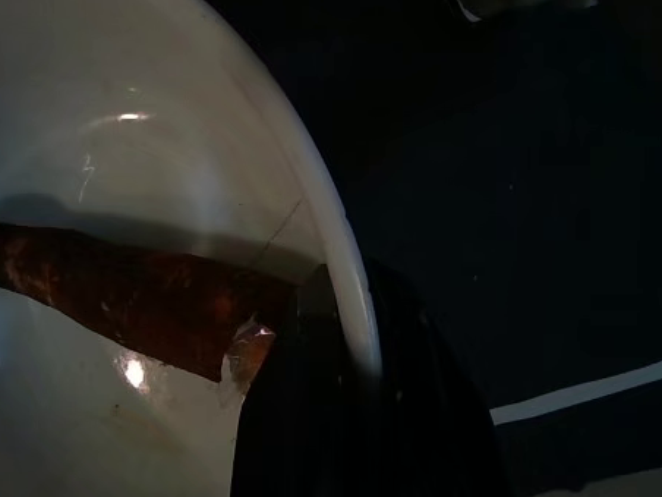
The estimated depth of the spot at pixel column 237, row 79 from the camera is 7.2 centimetres.
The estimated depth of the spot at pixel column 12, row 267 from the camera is 13.9 centimetres.
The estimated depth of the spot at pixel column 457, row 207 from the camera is 41.9 centimetres.
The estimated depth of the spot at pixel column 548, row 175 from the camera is 40.2 centimetres.
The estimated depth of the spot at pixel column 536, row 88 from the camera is 37.9 centimetres.
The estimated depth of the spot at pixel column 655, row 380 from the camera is 47.1 centimetres.
